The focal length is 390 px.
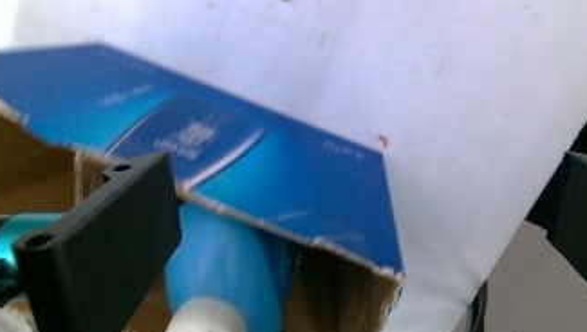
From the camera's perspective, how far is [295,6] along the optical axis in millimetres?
294

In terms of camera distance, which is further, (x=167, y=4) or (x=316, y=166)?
(x=167, y=4)

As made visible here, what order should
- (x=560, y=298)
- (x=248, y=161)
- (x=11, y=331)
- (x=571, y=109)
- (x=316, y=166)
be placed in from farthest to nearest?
(x=11, y=331) > (x=560, y=298) > (x=571, y=109) > (x=316, y=166) > (x=248, y=161)

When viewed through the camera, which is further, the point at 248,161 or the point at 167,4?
the point at 167,4

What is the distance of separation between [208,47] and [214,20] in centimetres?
2.1

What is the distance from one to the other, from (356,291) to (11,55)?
24.7 cm

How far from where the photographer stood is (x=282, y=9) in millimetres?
297

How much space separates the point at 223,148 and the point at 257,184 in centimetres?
3.8

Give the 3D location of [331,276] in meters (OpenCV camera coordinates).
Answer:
(0.030, 0.086, 0.306)

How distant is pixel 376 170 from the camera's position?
28.4cm

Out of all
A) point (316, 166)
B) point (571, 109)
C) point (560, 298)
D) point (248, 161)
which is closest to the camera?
point (248, 161)

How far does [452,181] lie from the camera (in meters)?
0.33

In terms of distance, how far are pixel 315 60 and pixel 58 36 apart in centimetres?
20.8

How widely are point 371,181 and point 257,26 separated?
0.15m

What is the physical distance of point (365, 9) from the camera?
0.29 m

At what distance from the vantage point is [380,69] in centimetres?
30.2

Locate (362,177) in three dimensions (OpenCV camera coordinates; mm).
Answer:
(47, 8, 262)

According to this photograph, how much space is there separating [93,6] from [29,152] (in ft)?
0.40

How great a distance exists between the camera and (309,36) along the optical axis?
0.989 feet

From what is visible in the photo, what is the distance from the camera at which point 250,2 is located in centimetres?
29.9

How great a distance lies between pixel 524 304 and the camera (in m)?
1.12

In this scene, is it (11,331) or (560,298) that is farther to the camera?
(11,331)

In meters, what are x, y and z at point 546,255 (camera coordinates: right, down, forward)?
(0.717, 0.255, 1.052)
